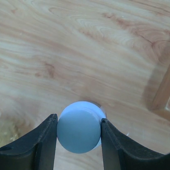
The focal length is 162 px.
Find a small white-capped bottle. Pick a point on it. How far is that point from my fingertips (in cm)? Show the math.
Where the fingertips would meet: at (80, 121), depth ≈ 14.9 cm
Small white-capped bottle: at (78, 132), depth ≈ 13.4 cm
Forward = object depth − fingertip depth = 13.4 − 14.9 = -1.5 cm
Right of the fingertips ≈ -0.1 cm
Down from the fingertips ≈ 0.7 cm
Total distance = √(forward² + right² + down²) = √((-1.5)² + (-0.1)² + 0.7²) = 1.7 cm
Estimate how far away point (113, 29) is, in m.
0.244
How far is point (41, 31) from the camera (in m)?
0.246
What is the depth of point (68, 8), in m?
0.249
